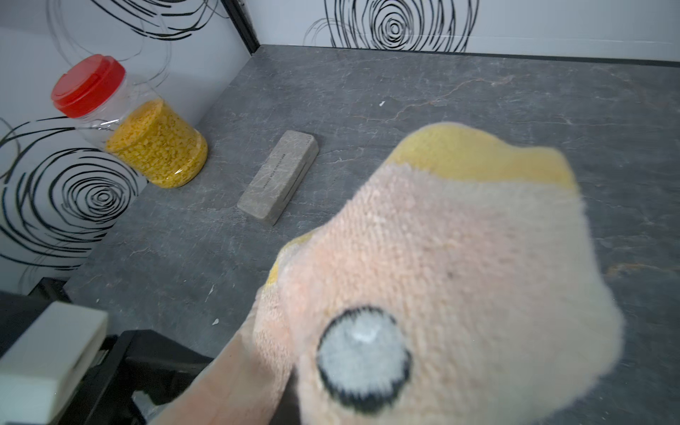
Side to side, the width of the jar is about 125 millimetres.
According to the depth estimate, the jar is 396 millimetres from the camera.
